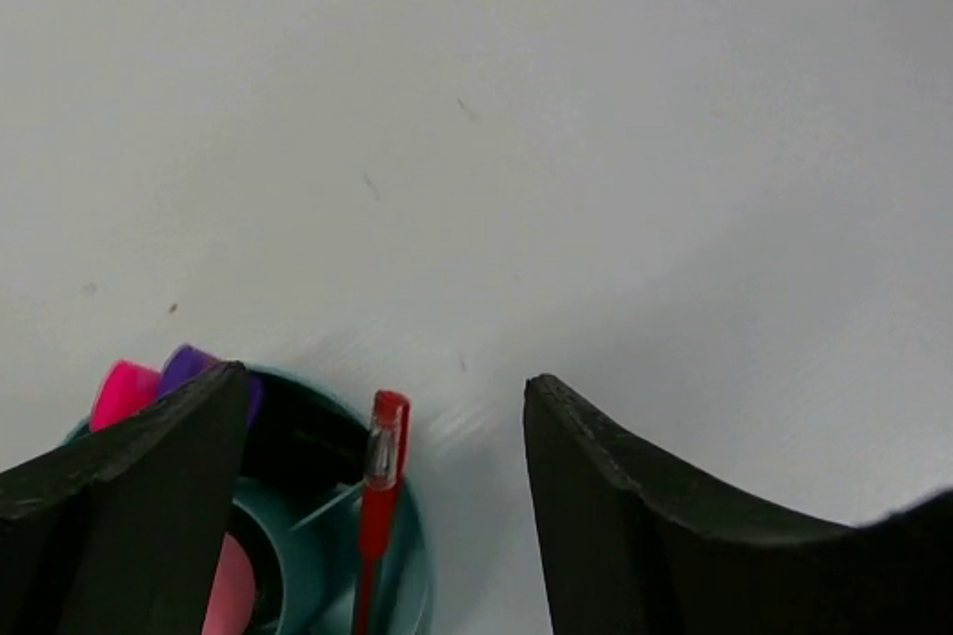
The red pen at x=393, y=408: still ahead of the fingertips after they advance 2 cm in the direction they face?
Yes.
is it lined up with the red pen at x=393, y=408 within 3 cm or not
No.
